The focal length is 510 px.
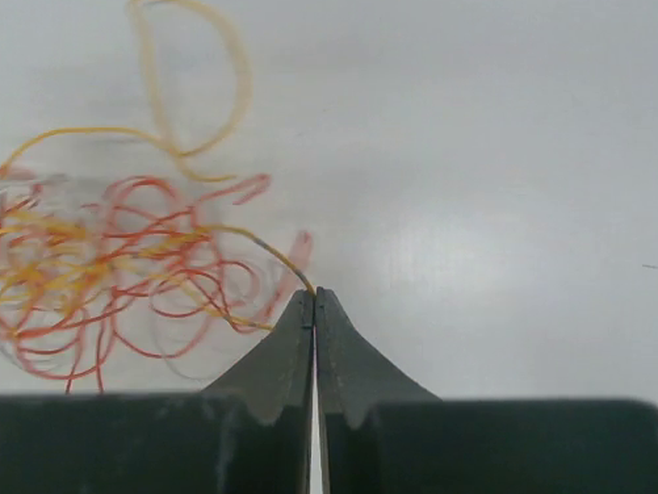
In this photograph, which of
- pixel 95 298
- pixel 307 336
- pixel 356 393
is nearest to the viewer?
pixel 356 393

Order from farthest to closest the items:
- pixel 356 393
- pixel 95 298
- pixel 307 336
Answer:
pixel 95 298 > pixel 307 336 > pixel 356 393

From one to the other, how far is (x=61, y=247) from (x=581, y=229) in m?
0.313

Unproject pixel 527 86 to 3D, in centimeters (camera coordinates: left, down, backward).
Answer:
(-12.1, -9.9, -31.3)

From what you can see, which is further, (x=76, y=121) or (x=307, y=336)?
(x=76, y=121)

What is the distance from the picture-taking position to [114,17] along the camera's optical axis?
30.6 cm

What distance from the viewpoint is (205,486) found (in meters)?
0.030

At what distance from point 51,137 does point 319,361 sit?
0.914ft

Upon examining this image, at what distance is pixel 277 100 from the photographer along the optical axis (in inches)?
12.04

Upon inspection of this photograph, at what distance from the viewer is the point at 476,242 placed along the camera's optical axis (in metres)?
0.307

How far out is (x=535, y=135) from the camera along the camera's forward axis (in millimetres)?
311

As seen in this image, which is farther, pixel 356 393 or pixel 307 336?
pixel 307 336

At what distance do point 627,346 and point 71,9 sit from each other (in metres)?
0.395

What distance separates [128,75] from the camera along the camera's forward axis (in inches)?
11.96

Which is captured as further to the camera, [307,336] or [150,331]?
[150,331]

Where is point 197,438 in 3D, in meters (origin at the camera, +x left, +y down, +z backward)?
(0.008, 0.012, -0.031)

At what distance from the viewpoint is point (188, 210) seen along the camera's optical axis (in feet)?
0.989

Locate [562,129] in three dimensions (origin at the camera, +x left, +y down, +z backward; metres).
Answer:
(-0.142, -0.072, -0.313)

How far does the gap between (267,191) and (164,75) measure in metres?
0.095

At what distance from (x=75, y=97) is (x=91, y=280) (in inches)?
4.38

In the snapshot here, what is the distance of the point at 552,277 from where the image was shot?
30.8 cm

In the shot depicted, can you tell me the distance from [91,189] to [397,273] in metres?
0.190

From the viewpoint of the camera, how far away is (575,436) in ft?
0.104
